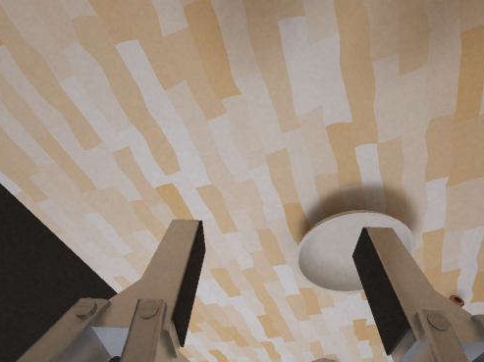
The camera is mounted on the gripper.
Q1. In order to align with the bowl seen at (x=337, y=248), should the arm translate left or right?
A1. Right.

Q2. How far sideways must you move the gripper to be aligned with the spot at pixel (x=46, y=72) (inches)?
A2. It's 5.4 in left.

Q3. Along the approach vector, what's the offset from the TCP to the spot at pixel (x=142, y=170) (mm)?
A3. Around 100 mm to go.

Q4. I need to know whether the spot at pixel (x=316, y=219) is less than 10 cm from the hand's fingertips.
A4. no

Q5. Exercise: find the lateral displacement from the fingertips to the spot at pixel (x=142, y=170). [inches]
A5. Probably 3.8 in left.

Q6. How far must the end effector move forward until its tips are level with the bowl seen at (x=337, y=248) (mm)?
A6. Around 93 mm to go.

